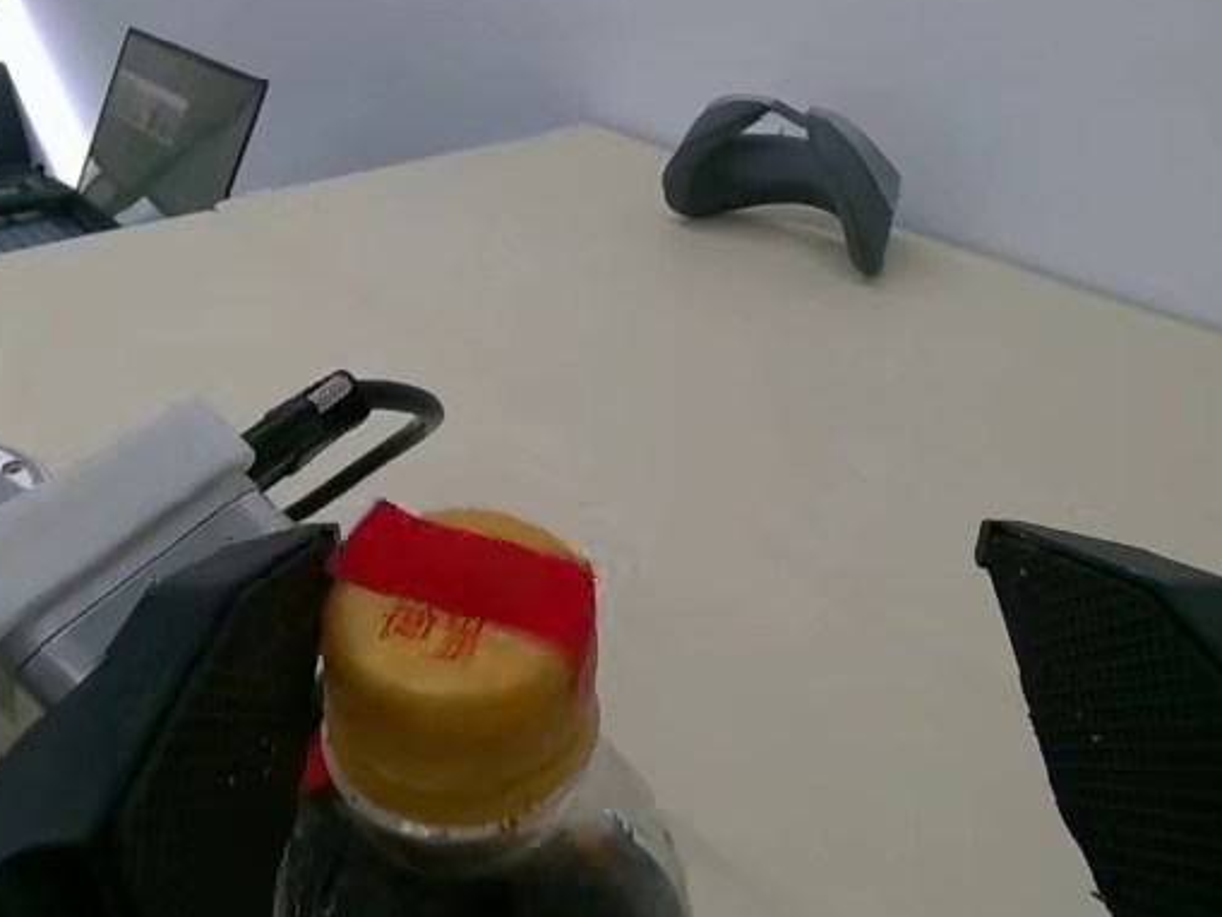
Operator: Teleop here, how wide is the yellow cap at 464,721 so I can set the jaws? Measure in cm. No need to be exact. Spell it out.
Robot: Three centimetres
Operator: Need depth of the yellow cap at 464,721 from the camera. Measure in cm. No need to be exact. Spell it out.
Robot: Nine centimetres
